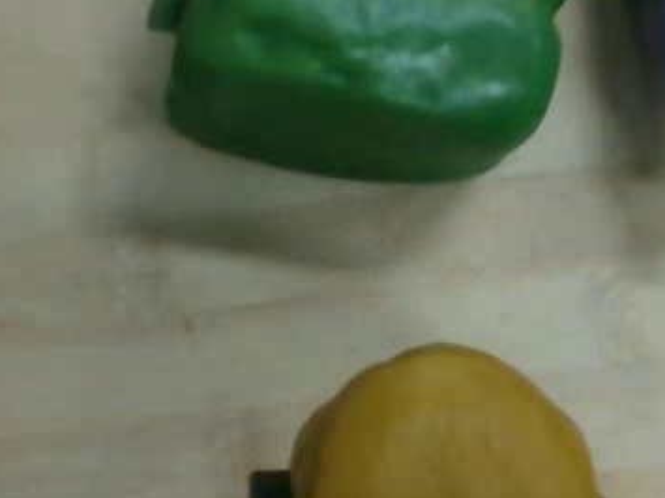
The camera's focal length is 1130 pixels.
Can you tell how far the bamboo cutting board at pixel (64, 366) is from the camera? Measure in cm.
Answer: 26
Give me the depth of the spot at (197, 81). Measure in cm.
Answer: 23
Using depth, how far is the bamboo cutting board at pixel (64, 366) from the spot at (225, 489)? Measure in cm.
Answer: 5
